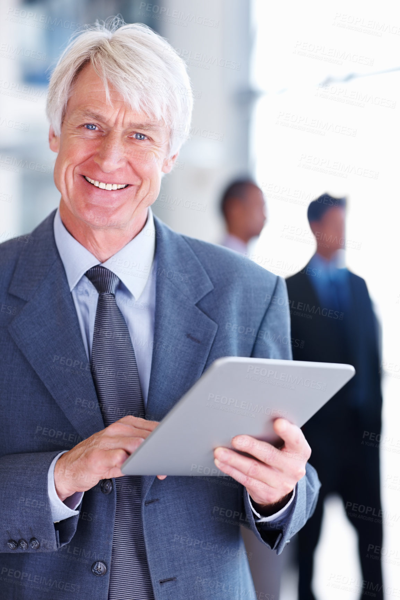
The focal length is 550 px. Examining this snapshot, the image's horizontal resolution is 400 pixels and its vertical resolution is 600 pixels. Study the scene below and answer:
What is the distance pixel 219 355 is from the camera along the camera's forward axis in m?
1.34

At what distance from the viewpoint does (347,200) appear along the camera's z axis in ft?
8.80

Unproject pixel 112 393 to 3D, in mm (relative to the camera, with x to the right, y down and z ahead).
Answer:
(-200, 216, 1264)

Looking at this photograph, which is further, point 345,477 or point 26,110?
point 26,110

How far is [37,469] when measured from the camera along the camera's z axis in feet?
3.79

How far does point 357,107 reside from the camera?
2.95 m

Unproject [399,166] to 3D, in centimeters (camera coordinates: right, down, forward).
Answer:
(95, -64, 262)

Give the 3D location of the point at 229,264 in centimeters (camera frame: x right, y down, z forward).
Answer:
(8, -10, 151)

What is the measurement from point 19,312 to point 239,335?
0.54 metres

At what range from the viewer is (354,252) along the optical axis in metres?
2.60

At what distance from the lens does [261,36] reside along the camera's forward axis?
3.95 meters

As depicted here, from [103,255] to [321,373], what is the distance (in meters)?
0.70

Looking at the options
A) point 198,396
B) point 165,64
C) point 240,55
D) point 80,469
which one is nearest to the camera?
point 198,396

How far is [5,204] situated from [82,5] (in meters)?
1.88

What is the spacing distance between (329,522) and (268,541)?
1.29 m

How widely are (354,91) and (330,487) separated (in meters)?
2.04

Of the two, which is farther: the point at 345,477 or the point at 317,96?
the point at 317,96

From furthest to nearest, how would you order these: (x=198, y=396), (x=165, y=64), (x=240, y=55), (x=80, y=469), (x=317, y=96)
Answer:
(x=240, y=55)
(x=317, y=96)
(x=165, y=64)
(x=80, y=469)
(x=198, y=396)

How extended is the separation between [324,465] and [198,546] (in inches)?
47.3

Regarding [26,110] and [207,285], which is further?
[26,110]

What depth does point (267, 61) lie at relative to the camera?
3924 millimetres

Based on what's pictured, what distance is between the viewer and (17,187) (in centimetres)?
498

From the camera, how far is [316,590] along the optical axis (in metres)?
2.56
